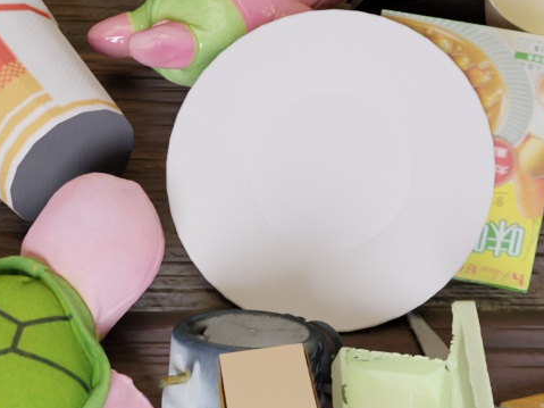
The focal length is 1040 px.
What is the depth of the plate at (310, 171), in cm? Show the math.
Edges: (165, 171), (495, 171)
True size ≈ 21.1 cm
Size in the image = 495 − 165 = 330 px
Distance = focal length × true size ÷ size in the image = 1040 × 21.1 ÷ 330 = 66.5 cm
